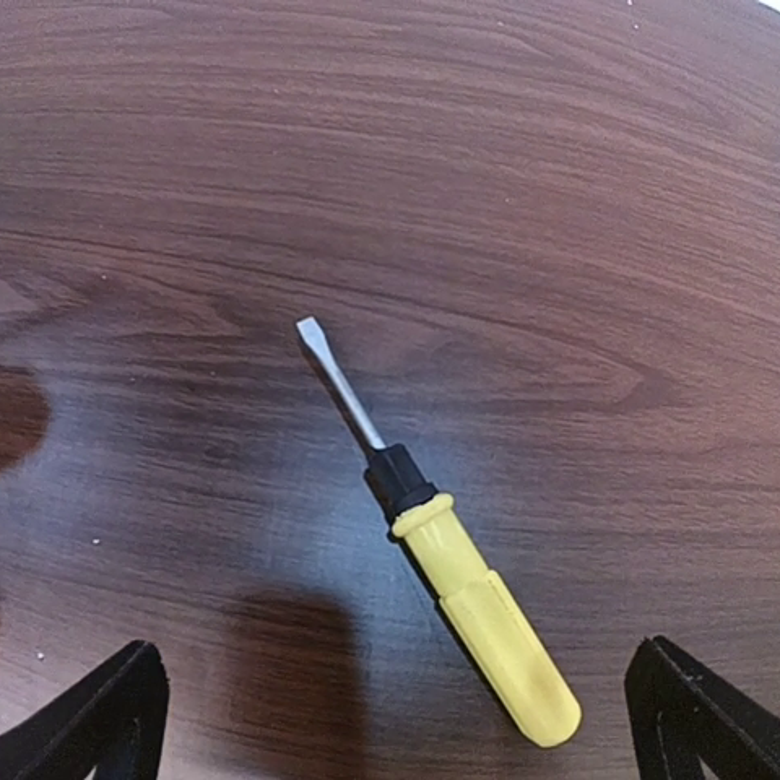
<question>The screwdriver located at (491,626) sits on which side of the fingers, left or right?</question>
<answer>right</answer>
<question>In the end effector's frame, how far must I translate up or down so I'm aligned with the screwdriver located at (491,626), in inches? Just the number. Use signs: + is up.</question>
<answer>-1.0</answer>
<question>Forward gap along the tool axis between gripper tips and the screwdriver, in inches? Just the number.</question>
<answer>1.4</answer>
